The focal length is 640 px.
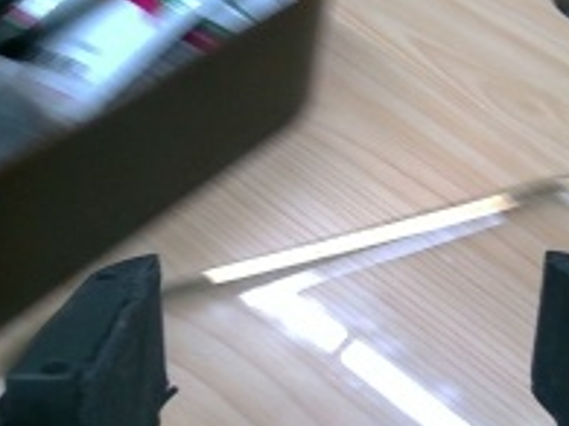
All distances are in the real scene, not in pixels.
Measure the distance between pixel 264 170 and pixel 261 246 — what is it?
0.034 m

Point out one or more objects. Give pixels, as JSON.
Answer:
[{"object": "clear lid", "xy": [497, 339]}]

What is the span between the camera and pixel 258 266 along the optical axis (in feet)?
0.702

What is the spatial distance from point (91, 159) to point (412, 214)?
0.118m

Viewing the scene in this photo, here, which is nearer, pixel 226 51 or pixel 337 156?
pixel 226 51

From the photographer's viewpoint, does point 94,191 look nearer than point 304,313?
Yes

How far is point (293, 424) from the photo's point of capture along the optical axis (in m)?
0.182

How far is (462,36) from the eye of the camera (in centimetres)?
30.1

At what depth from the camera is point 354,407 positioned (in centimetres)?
18.7

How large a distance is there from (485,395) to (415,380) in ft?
0.073

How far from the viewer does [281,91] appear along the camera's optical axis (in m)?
0.231

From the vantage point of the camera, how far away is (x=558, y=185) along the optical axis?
25.0cm

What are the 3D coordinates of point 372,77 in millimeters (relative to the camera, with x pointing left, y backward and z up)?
(-38, -278, 58)

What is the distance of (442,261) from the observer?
223 mm

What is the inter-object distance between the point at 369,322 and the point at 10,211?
0.112 meters

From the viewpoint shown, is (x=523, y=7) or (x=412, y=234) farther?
(x=523, y=7)

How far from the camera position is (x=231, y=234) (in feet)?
0.725

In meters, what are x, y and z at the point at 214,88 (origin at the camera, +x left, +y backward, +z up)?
(0.021, -0.197, 0.038)
